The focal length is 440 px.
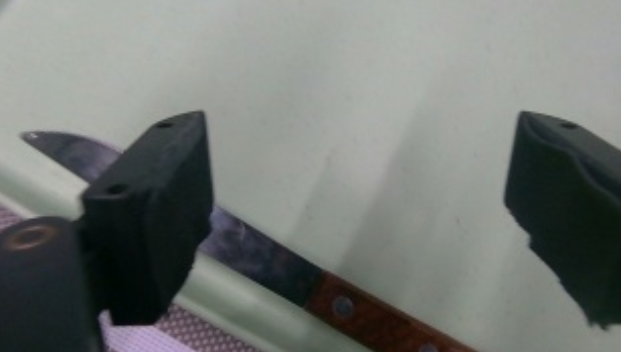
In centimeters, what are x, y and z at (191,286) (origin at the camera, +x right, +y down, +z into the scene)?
(-3.6, 3.3, 13.6)

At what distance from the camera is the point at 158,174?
79 millimetres

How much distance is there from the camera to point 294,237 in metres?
0.141

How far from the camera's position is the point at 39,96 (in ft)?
0.495

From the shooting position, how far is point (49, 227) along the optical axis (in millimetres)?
71

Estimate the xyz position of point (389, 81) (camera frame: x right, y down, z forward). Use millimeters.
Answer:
(28, -33, 152)

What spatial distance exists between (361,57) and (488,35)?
48mm

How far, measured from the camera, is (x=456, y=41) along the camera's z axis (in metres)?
0.155

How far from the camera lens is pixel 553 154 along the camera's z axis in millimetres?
87

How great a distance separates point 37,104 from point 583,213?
163 millimetres

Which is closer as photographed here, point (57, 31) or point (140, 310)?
point (140, 310)

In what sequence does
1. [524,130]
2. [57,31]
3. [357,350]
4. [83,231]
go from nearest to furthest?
1. [83,231]
2. [524,130]
3. [357,350]
4. [57,31]

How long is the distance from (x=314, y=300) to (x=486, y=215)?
0.062 metres

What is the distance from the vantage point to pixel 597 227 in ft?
0.252

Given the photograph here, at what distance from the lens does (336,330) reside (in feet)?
0.438

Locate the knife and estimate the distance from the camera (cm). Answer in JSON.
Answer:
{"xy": [306, 274], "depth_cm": 13.7}

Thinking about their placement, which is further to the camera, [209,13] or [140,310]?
[209,13]
